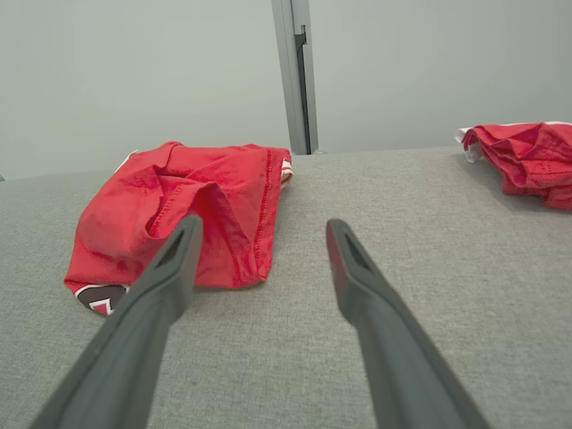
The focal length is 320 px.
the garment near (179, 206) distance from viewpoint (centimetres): 17.4
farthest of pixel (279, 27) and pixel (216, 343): pixel (279, 27)
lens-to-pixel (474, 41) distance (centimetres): 56.0
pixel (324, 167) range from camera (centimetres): 38.8
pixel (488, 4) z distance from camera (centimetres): 52.6
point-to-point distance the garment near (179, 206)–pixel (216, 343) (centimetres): 9.1
